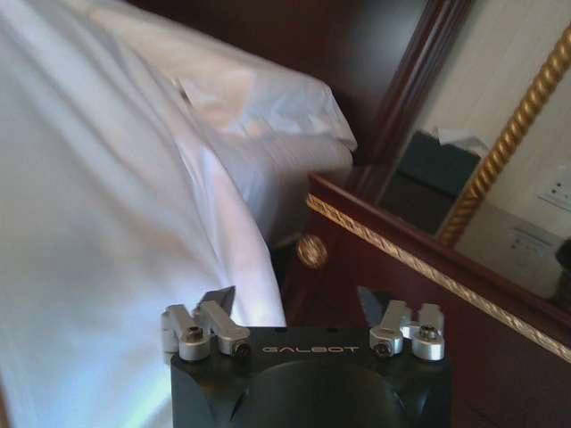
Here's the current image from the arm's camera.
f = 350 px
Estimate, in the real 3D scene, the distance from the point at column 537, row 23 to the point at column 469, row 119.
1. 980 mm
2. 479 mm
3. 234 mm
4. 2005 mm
3. 234 mm
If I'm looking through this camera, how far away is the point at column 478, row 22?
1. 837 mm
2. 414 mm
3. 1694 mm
1. 837 mm
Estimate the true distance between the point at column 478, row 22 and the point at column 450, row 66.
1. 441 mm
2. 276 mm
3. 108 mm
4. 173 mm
3. 108 mm
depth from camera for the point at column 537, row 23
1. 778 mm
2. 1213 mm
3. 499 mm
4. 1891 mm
1. 778 mm
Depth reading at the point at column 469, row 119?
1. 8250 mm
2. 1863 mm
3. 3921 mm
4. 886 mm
4. 886 mm
